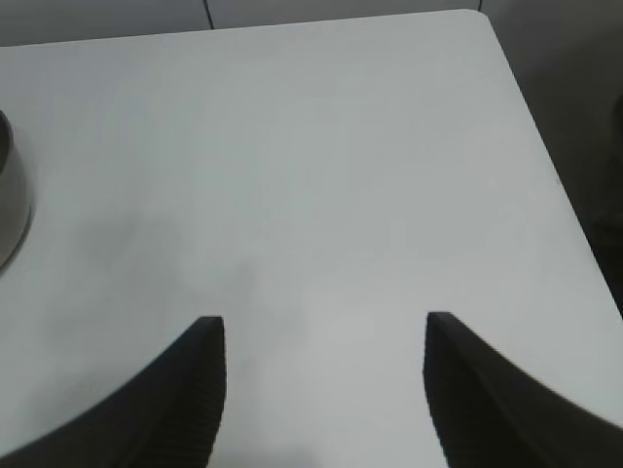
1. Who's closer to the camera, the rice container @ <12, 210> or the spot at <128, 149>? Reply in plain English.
In the depth comparison of the rice container @ <12, 210> and the spot at <128, 149>, the closer one is the rice container @ <12, 210>.
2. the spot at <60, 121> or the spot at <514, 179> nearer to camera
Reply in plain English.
When the spot at <60, 121> and the spot at <514, 179> are compared by distance to the camera, the closer is the spot at <514, 179>.
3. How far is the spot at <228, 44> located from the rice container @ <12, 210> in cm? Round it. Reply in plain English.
The direct distance between the spot at <228, 44> and the rice container @ <12, 210> works out to 30cm.
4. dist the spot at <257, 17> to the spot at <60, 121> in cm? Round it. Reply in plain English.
The Euclidean distance from the spot at <257, 17> to the spot at <60, 121> measures 27cm.
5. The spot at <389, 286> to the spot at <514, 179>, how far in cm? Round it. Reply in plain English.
The segment joining the spot at <389, 286> and the spot at <514, 179> has a length of 15cm.
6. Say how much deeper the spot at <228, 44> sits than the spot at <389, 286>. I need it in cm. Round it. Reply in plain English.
How much farther the spot at <228, 44> is than the spot at <389, 286> from the camera: 20cm.
